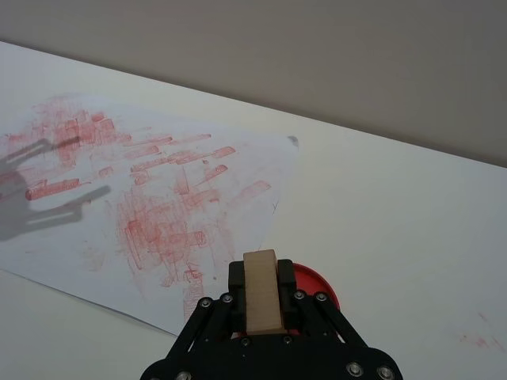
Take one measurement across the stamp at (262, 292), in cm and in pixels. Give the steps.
Real span: about 1.6 cm
Edge pixels: (244, 294), (277, 291)
Span in the image = sqrt((277 - 244)^2 + (294 - 291)^2) = 33 px
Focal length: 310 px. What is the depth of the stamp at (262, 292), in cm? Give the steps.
Depth = focal length * real span / span in the image = 310 * 1.6 / 33 = 15.0 cm
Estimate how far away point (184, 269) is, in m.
0.221
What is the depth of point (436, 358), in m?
0.185
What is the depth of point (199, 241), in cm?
23.5
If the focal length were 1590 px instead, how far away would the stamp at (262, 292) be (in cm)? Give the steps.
Depth = focal length * real span / span in the image = 1590 * 1.6 / 33 = 77.1 cm
